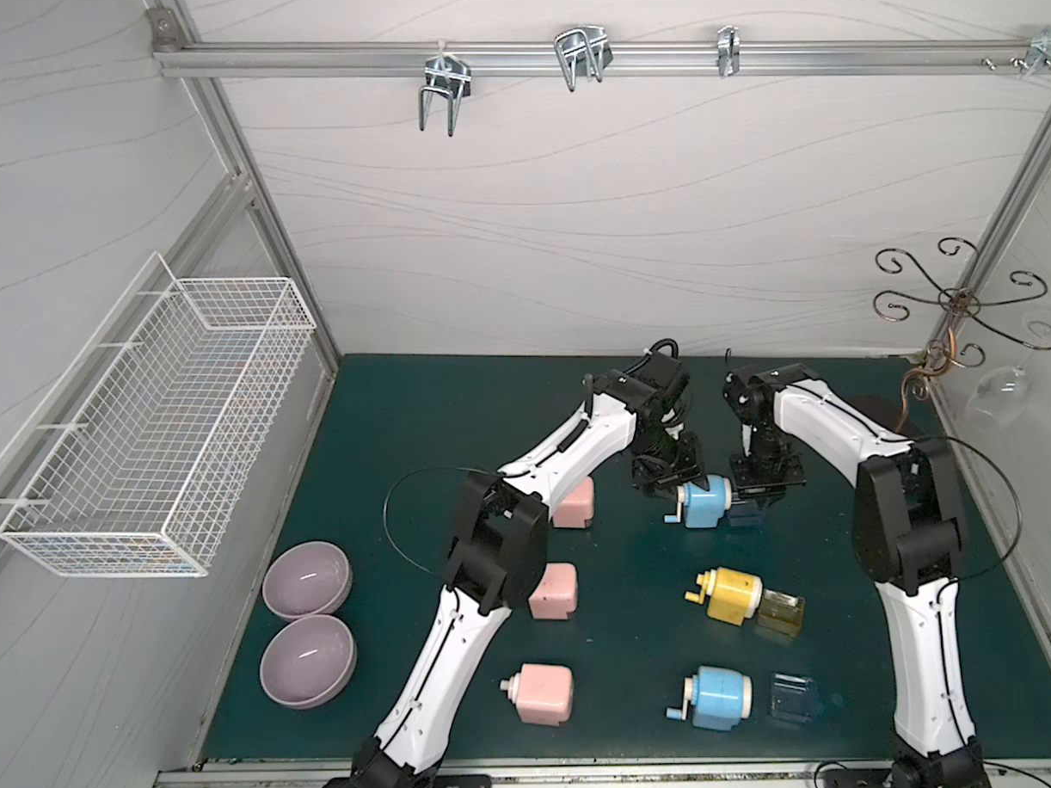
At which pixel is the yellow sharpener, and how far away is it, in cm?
(732, 595), 85.1 cm
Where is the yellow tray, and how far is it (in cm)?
(781, 615), 90.7 cm
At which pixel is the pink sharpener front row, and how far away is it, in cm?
(543, 693), 77.2 cm
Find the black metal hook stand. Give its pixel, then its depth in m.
(962, 306), 0.864 m
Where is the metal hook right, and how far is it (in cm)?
(1041, 47), 77.9 cm
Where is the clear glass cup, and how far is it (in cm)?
(1001, 396), 88.6 cm
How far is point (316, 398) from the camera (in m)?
1.215
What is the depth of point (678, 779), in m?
0.783
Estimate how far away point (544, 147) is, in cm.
93.8
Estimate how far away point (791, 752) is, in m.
0.804
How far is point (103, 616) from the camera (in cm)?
69.4
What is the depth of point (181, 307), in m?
0.783
